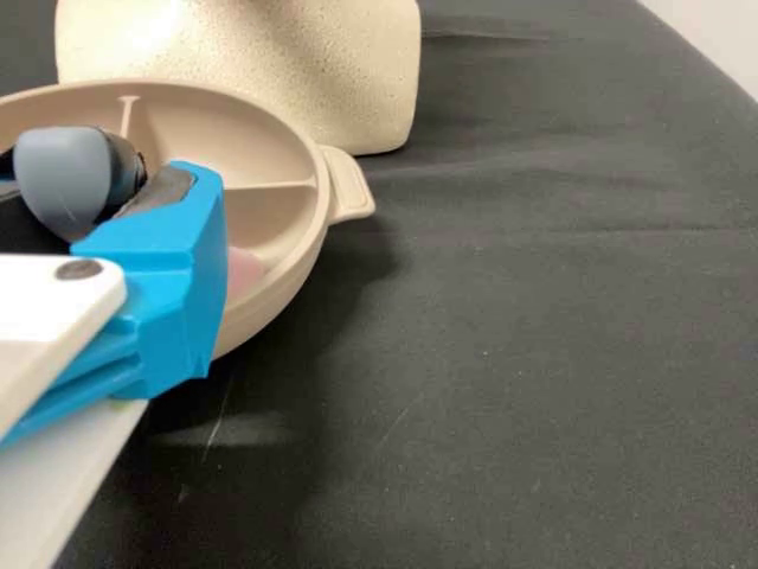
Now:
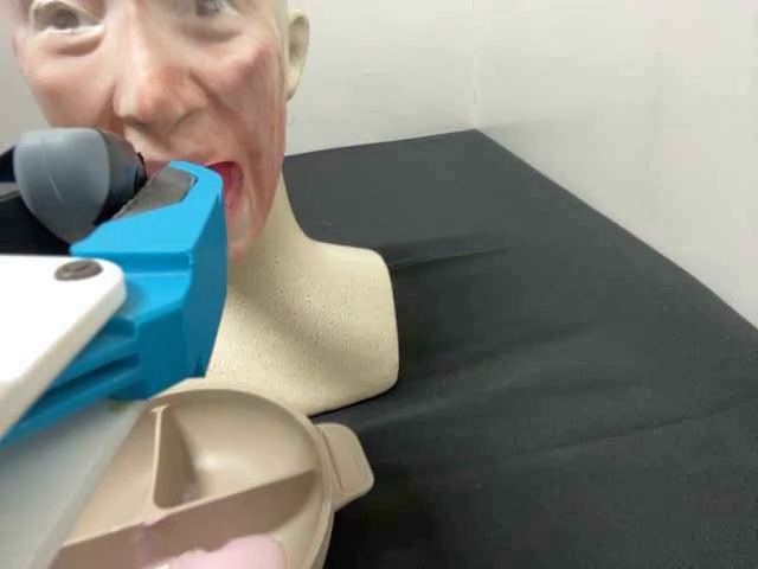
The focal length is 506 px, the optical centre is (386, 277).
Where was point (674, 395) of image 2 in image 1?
[706, 205]
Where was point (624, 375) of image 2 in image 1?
[658, 179]
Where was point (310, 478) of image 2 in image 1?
[304, 196]
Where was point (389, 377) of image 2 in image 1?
[399, 134]
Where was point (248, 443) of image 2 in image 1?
[232, 159]
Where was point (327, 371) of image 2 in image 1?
[330, 109]
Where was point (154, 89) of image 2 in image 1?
out of view
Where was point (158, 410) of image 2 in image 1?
[127, 101]
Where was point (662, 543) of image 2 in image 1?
[662, 326]
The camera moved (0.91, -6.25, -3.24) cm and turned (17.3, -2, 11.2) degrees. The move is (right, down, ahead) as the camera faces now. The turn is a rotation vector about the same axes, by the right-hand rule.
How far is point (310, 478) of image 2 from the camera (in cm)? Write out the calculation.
In image 1: (304, 196)
Lens distortion: small
Corrected for the turn = (304, 196) rotated by (-17.3, 2, -11.2) degrees = (323, 365)
Parallax in y = 365 - 478 = -113 px
Pixels from centre = 365 - 277 = 88 px
Depth = (focal length * move down - pixels from centre * move ahead) / parallax = (506 * (-6.25) - 88 * (-3.24)) / (-113) = (-3162.5 - (-285.12)) / (-113) = -2877.38 / (-113) = 25.5 cm
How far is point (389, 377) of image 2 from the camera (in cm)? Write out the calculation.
In image 1: (399, 134)
Lens distortion: small
Corrected for the turn = (399, 134) rotated by (-17.3, 2, -11.2) degrees = (404, 288)
Parallax in y = 288 - 377 = -89 px
Pixels from centre = 288 - 277 = 11 px
Depth = (focal length * move down - pixels from centre * move ahead) / parallax = (506 * (-6.25) - 11 * (-3.24)) / (-89) = (-3162.5 - (-35.64)) / (-89) = -3126.86 / (-89) = 35.1 cm
